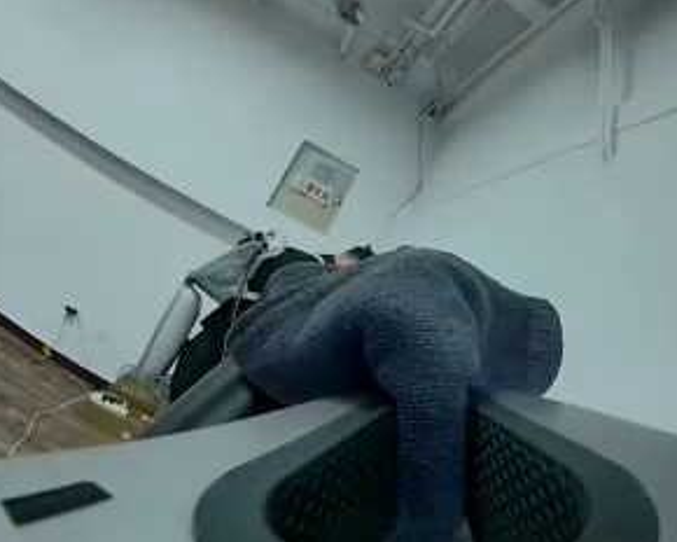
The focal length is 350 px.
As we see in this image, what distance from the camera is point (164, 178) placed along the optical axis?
2.350 m

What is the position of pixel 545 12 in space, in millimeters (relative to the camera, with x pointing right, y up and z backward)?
(1116, 1465, -1422)

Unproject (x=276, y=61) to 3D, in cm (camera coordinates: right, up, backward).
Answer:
(-53.7, 155.4, -243.5)

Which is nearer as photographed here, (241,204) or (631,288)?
(631,288)

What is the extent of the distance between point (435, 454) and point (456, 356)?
1.13 inches

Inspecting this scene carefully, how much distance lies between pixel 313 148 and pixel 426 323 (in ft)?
8.604

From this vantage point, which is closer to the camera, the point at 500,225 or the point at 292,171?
the point at 500,225

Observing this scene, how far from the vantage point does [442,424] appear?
0.089 m

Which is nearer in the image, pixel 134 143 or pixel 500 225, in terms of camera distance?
pixel 500 225

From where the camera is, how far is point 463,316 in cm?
9.5

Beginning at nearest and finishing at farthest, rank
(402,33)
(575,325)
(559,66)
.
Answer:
(575,325), (559,66), (402,33)

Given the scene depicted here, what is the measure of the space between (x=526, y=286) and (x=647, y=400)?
571mm

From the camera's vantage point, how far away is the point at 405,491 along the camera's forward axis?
0.327 ft

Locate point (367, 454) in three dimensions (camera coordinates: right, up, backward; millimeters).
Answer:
(6, -47, -87)

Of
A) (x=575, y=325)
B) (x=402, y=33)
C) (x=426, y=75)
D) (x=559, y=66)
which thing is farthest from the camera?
(x=426, y=75)

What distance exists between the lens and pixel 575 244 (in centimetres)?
90.5

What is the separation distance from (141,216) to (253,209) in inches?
30.48

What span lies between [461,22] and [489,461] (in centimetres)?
237.2

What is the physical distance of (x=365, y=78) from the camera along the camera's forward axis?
2582 millimetres

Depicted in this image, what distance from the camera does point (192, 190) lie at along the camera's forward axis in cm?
239.3

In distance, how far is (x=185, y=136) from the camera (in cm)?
235.3

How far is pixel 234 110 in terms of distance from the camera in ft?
7.890

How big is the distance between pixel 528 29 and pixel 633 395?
212.5 cm
